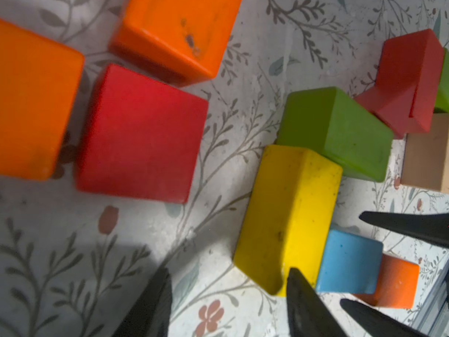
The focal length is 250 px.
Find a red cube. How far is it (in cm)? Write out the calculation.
Location: (141, 134)
Endpoints: (128, 197), (155, 80)
Size in the image = sqrt((155 - 128)^2 + (197 - 80)^2) = 120 px
Real size ≈ 3.0 cm
Distance = focal length * real size / size in the image = 250 * 3.0 / 120 = 6.2 cm
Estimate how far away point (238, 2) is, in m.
0.08
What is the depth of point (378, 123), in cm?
13.3
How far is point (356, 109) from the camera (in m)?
0.12
